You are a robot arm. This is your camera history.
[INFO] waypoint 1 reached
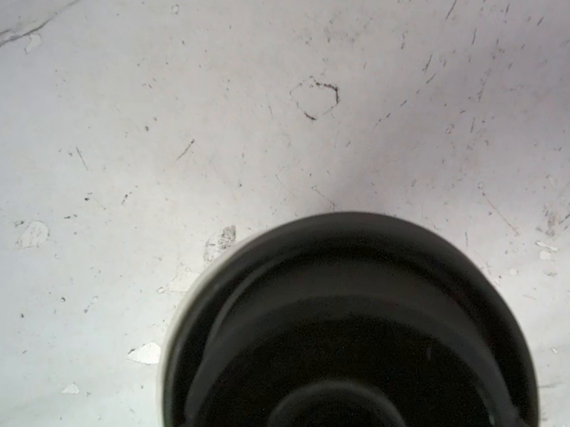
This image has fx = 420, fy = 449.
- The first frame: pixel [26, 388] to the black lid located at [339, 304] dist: 24 centimeters
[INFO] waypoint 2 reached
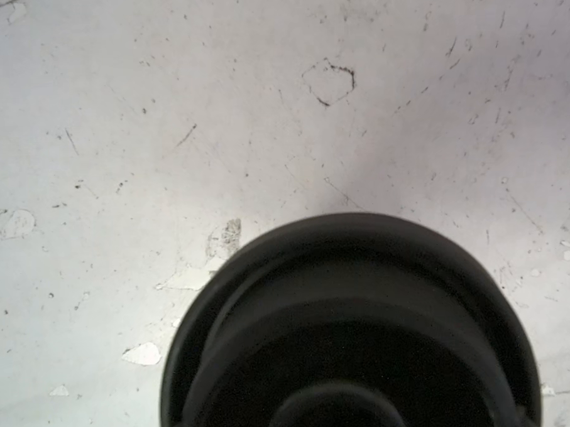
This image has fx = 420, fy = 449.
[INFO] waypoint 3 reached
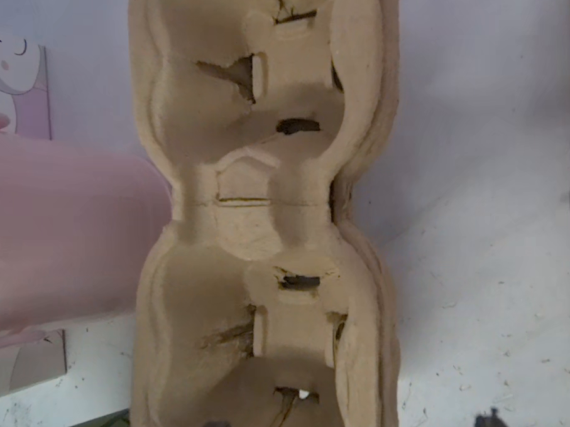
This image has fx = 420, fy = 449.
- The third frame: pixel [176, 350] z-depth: 18 centimeters
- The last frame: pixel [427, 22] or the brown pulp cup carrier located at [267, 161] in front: The brown pulp cup carrier located at [267, 161]
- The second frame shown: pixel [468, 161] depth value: 19 centimeters
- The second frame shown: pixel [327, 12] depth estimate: 20 centimeters
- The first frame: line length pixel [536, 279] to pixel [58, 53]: 27 centimeters
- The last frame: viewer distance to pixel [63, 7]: 31 centimeters
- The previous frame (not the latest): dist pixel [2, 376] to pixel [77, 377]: 4 centimeters
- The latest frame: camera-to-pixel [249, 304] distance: 20 centimeters
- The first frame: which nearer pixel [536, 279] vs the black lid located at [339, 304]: The black lid located at [339, 304]
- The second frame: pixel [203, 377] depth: 9 centimeters
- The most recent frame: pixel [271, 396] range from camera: 19 centimeters
